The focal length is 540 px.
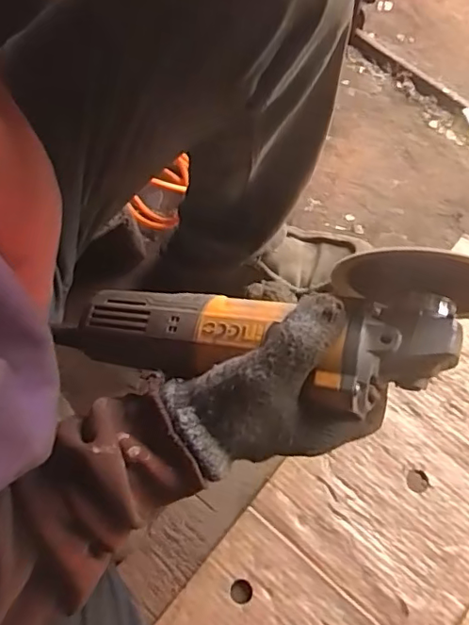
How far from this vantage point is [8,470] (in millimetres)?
267

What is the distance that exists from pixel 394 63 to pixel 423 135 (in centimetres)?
13.7

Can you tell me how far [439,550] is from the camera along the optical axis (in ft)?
1.949

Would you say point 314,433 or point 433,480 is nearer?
point 314,433

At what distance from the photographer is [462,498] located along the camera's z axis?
2.011ft

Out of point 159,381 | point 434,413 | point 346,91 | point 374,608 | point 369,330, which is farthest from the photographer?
point 346,91

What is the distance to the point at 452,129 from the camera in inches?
32.21

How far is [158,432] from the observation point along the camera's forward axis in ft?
1.143

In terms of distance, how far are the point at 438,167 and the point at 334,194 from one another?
165 millimetres

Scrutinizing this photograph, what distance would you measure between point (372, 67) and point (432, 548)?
2.348ft

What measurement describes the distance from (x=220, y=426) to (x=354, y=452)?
352mm

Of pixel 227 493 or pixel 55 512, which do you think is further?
pixel 227 493

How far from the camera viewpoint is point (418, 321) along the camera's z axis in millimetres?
319

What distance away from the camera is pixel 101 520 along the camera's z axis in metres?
0.330

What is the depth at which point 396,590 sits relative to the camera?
1.895 feet

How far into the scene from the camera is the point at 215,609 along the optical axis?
1.906ft

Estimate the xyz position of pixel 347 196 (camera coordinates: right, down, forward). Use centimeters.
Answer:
(17.0, -17.4, 79.8)

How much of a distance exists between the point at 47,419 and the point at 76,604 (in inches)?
5.27

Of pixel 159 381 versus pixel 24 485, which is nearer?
pixel 24 485

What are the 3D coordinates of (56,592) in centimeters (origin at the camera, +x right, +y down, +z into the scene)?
(-10.8, 17.1, 34.8)

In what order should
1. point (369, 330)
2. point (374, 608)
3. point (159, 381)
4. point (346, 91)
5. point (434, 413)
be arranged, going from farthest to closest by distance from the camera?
point (346, 91), point (434, 413), point (374, 608), point (159, 381), point (369, 330)

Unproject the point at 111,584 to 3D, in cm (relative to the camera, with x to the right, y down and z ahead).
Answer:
(-8.8, 19.7, 40.8)

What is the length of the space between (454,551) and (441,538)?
0.019 m
